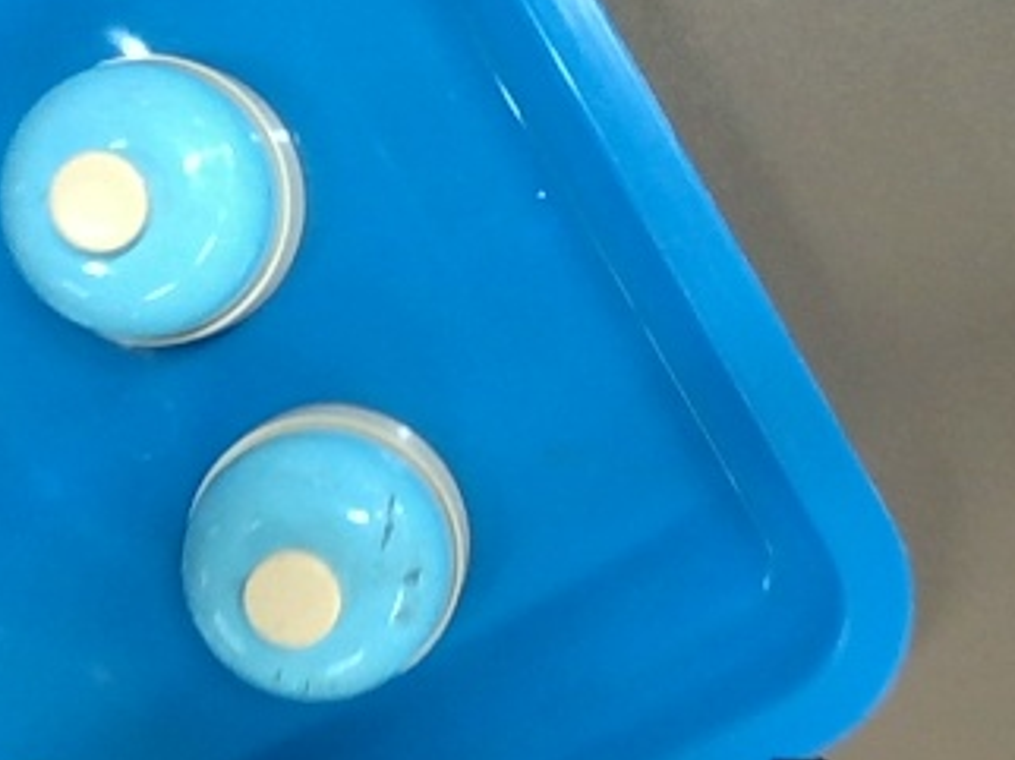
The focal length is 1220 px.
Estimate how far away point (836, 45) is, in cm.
27.1
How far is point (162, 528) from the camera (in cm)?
29.2
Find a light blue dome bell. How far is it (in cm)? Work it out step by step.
Pixel: (149, 187)
Opposite edges: (1, 201), (301, 201)
Apparent size = 301 - 1 = 300 px
Actual size ≈ 6.2 cm
Depth = focal length × actual size / apparent size = 1220 × 6.2 / 300 = 25.2 cm
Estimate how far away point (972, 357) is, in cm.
27.7
